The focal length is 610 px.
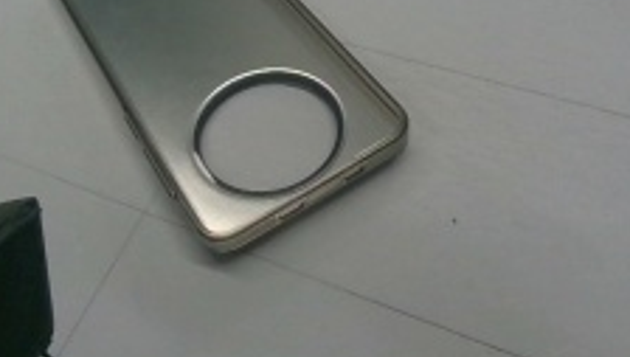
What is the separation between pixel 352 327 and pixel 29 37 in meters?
0.188

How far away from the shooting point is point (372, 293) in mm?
190

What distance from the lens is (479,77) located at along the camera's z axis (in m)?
0.227

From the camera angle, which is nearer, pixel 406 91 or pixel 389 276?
pixel 389 276

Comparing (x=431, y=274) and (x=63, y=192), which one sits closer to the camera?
(x=431, y=274)

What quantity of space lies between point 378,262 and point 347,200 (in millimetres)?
25

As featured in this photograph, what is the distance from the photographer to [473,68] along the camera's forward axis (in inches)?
9.04

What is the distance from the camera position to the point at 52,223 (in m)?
0.213

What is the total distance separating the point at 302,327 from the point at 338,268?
0.073 ft

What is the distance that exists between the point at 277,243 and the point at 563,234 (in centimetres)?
9.1

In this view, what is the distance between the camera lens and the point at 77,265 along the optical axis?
0.670 feet

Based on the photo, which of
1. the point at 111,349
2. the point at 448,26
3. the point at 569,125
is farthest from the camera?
the point at 448,26

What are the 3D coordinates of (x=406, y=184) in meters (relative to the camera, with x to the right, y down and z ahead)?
(0.031, 0.002, 0.208)

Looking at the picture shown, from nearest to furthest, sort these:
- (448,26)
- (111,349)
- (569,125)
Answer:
(111,349) → (569,125) → (448,26)

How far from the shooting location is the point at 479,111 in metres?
0.221

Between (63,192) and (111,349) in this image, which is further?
(63,192)

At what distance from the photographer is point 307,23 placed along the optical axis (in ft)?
0.814

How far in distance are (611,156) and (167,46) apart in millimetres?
171

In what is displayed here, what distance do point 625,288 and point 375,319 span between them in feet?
0.245

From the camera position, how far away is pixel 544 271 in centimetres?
18.9

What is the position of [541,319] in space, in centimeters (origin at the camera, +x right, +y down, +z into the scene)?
(6.6, 4.2, 18.2)

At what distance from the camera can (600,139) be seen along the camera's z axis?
21.1 cm

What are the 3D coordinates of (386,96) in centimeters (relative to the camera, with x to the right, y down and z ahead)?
(2.5, -2.9, 22.1)
